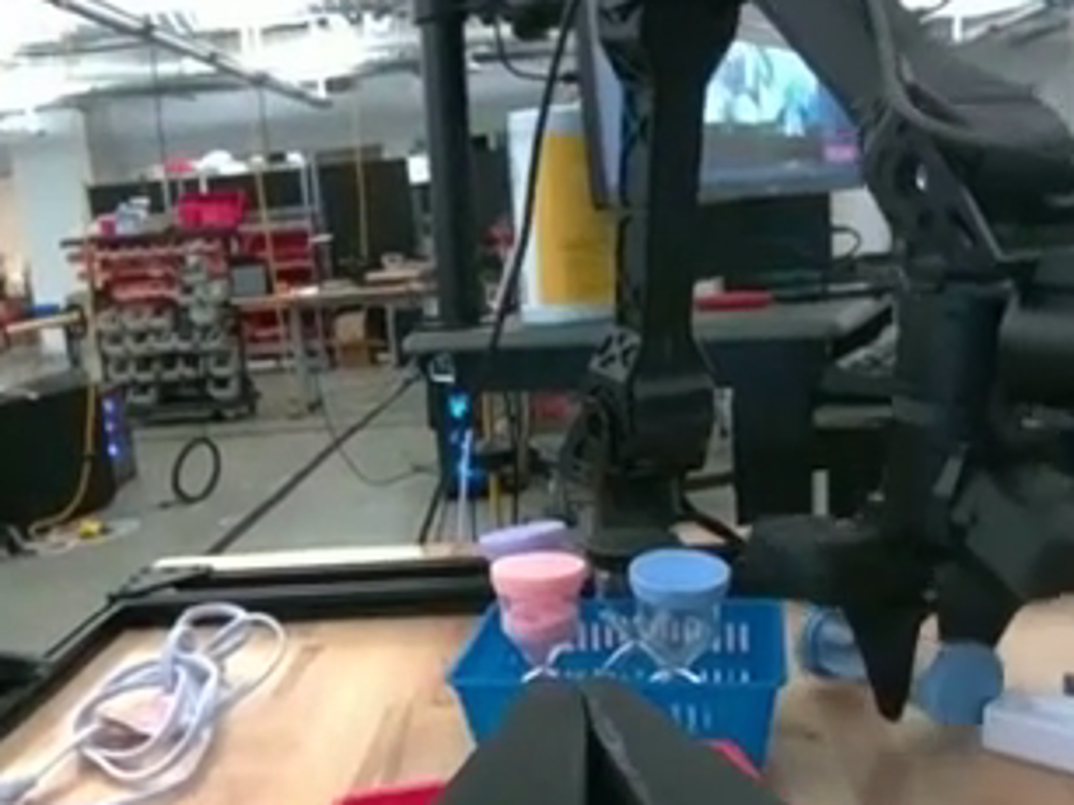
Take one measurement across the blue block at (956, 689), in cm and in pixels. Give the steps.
True span ≈ 4.2 cm
Edge pixels: (935, 720), (985, 649)
Span in pixels = √((985 − 935)² + (720 − 649)²) = 87 px
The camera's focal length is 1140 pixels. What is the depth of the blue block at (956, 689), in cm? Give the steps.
Distance from the camera = focal length × true span ÷ span in pixels = 1140 × 4.2 ÷ 87 = 55.0 cm
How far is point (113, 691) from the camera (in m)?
0.636
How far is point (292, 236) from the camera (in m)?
5.214
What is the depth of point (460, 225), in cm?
119.7
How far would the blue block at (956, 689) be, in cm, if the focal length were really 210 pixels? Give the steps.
Distance from the camera = focal length × true span ÷ span in pixels = 210 × 4.2 ÷ 87 = 10.1 cm
